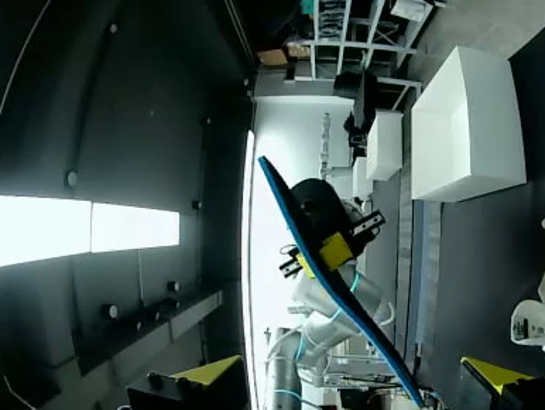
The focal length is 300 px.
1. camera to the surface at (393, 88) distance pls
approximately 3809 mm
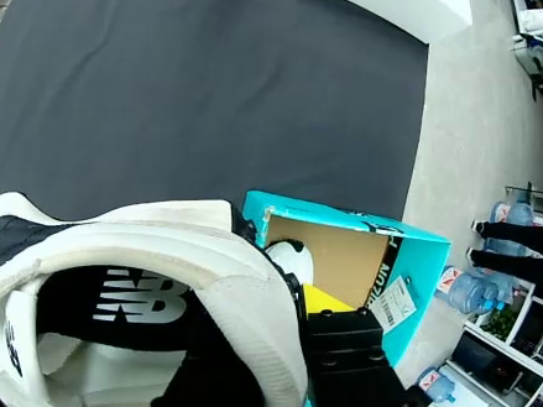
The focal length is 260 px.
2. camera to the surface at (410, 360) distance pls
approximately 1727 mm
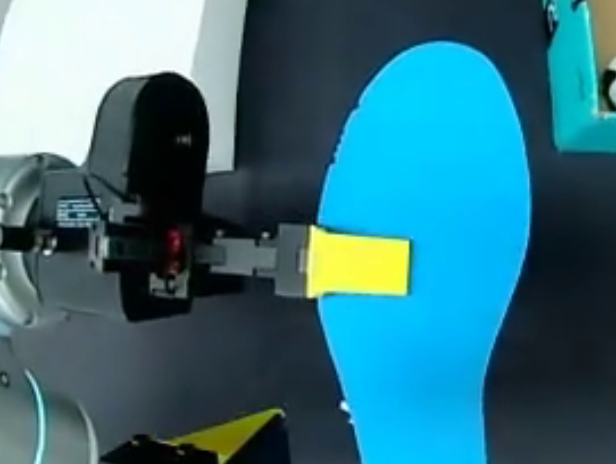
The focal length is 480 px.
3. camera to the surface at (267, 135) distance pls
approximately 592 mm
